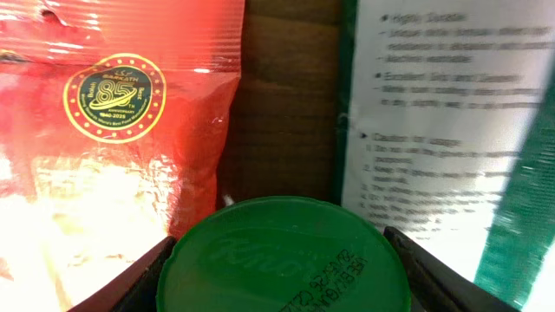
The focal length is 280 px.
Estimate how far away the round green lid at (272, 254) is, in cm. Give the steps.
Physical size ≈ 5.8 cm
Endpoints: (173, 254), (395, 254)
Size in pixels = 395 - 173 = 222 px
Distance = focal length · physical size / size in pixels = 280 · 5.8 / 222 = 7.3 cm
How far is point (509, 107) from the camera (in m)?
0.079
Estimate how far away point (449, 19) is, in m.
0.074
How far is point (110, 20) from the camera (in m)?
0.082
